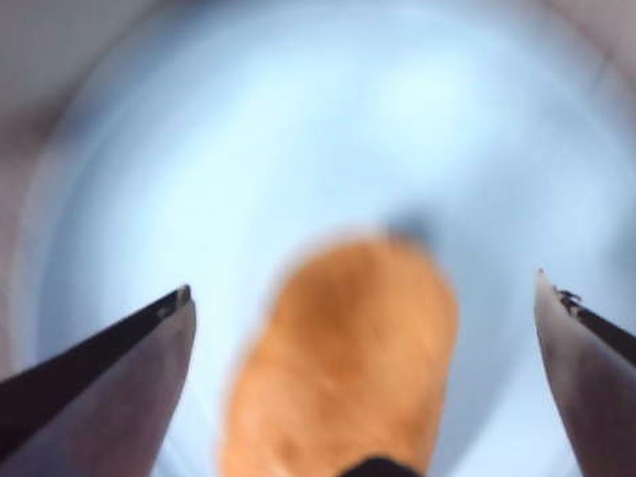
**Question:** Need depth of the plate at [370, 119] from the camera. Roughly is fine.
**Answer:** The plate at [370, 119] appears at a camera distance of 21 centimetres.

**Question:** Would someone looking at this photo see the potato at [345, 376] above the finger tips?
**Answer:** No.

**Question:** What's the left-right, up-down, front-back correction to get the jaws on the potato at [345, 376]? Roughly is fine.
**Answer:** For the jaws to reach the potato at [345, 376], they need to travel 1 centimetre left, 3 centimetres down and 1 centimetre forward.

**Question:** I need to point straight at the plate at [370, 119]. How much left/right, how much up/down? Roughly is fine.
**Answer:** The lateral and vertical move bringing the gripper in line with the plate at [370, 119] is 0 centimetres right and 2 centimetres up.

